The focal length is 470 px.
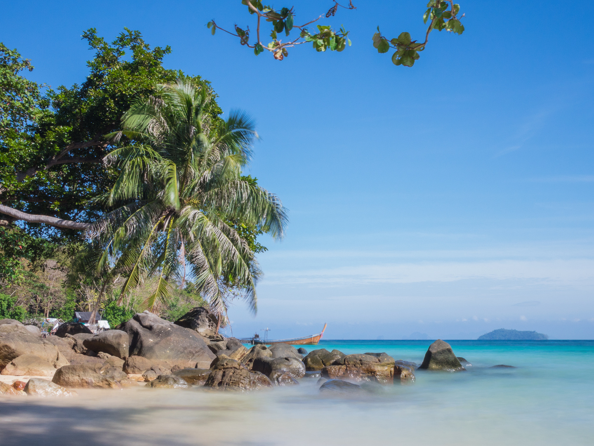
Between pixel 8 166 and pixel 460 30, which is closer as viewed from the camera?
pixel 460 30

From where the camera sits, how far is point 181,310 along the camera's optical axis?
4999 cm

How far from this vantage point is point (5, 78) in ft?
48.4

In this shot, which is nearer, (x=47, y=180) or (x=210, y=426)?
(x=210, y=426)

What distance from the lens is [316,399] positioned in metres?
9.58

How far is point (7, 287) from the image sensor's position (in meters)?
30.4

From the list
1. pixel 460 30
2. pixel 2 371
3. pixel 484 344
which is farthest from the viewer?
pixel 484 344

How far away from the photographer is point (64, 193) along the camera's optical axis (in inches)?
608

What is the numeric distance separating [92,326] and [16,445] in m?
14.7

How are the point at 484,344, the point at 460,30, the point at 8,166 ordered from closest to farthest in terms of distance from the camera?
the point at 460,30 → the point at 8,166 → the point at 484,344

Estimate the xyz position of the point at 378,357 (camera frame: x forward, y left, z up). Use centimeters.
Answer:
(1406, -241, -400)

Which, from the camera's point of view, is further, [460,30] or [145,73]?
[145,73]

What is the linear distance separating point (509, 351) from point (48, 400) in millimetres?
38068

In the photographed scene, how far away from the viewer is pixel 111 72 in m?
16.0

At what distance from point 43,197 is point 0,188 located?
1338 mm

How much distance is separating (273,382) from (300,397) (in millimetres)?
1551

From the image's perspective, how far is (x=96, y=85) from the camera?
16605 millimetres

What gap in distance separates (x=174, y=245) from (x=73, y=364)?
16.2 feet

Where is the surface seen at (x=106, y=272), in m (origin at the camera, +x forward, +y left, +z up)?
(14.83, 6.06, -1.57)

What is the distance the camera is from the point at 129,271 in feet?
48.3

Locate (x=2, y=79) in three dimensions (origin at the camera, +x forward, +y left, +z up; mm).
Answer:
(14625, 9255, 4504)

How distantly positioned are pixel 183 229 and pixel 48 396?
744 centimetres

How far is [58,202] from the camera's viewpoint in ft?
50.0
